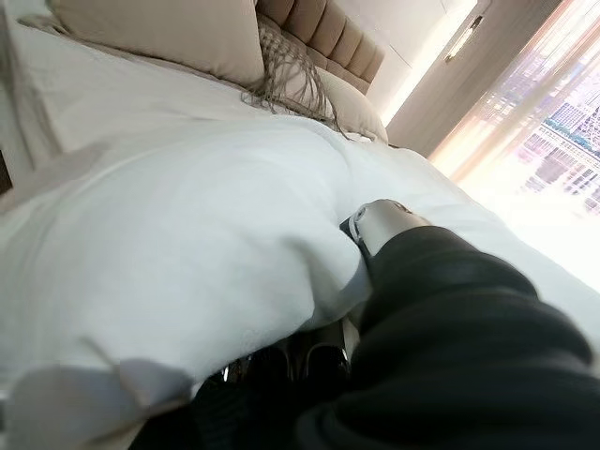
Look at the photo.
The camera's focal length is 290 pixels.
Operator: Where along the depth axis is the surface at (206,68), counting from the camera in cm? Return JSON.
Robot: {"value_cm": 85}
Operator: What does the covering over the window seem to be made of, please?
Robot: It seems to be made of a thin, sheer fabric.
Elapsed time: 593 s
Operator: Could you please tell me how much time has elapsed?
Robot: The elapsed time is 593 seconds.
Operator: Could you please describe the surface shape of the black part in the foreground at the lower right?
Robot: Ribbed, with rounded ridges
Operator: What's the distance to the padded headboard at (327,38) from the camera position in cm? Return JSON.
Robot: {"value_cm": 148}
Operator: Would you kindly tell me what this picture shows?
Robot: It shows a close view across a bed with white bedding, with pillows and a padded headboard at the far end, a bright curtained window to the right, and a black and silver device in the foreground.
